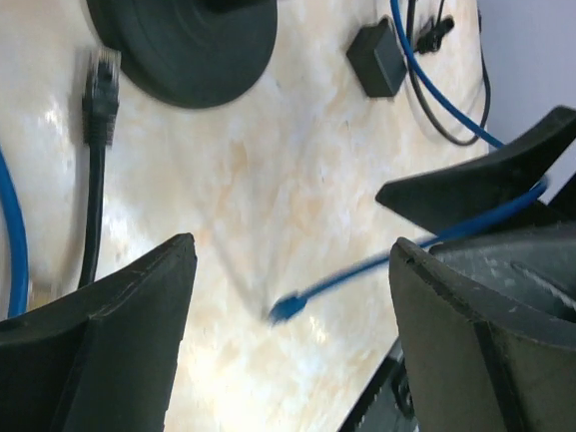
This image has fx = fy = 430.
hand lateral shift for the black ribbed switch box at pixel [373, 53] ... right 6.3 centimeters
the black ribbed switch box at pixel [373, 53] along-axis offset from the jaw tips ... 20.5 centimeters
